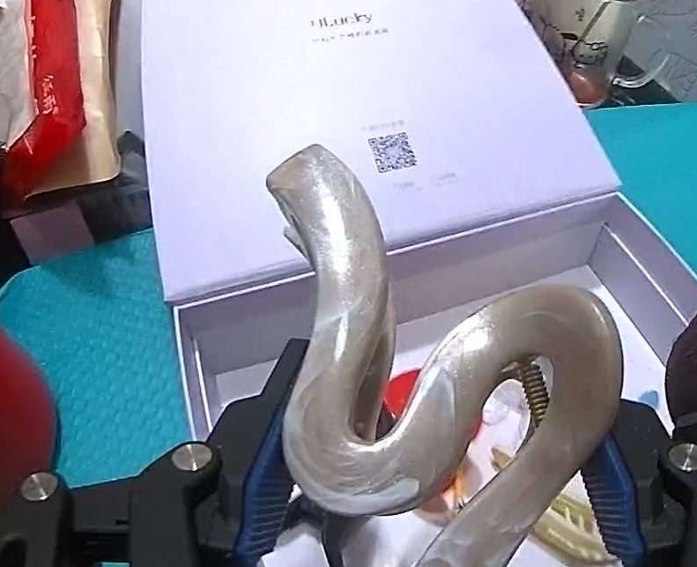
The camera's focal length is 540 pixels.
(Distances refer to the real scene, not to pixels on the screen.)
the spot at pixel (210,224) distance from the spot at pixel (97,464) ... 12 centimeters
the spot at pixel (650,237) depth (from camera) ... 23 centimeters
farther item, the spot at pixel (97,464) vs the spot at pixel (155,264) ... the spot at pixel (155,264)
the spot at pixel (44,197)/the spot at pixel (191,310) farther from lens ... the spot at pixel (44,197)
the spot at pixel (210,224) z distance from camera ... 22 centimeters
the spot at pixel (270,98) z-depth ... 25 centimeters
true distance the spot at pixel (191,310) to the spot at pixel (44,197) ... 13 centimeters
